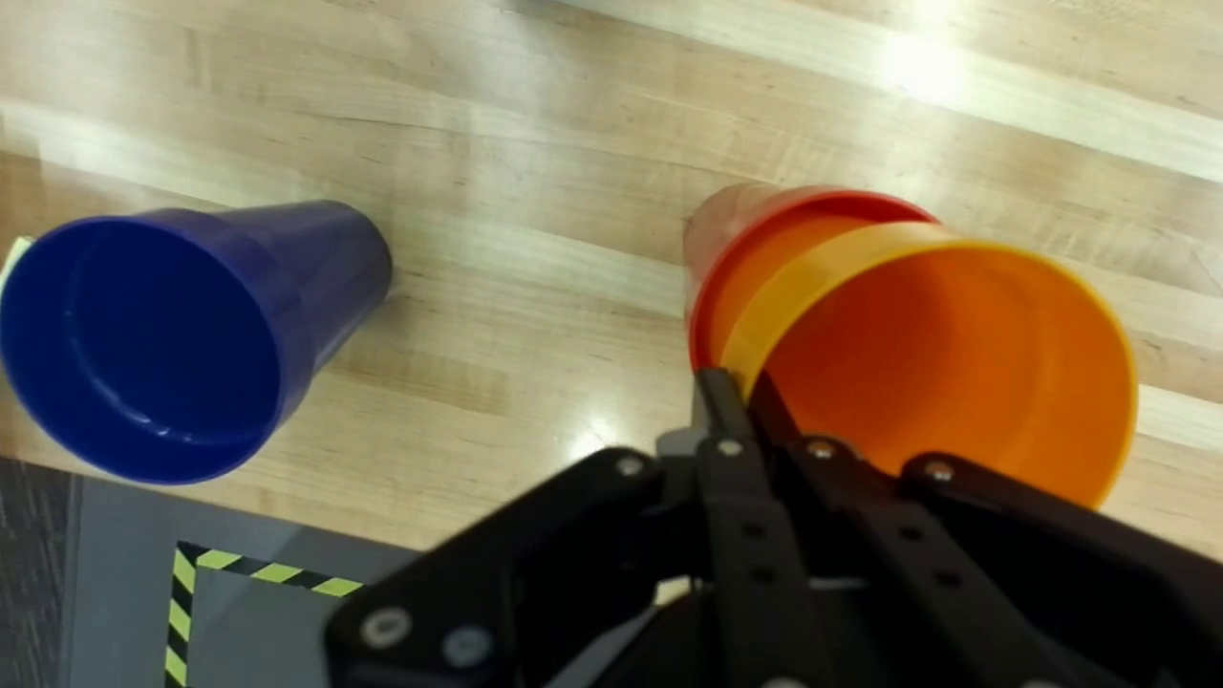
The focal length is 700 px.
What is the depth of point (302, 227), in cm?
27.7
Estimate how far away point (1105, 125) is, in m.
0.336
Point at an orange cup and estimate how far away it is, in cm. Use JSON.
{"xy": [954, 354], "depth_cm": 20.6}
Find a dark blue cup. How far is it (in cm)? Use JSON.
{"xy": [144, 345], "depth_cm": 26.3}
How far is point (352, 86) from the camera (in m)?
0.335
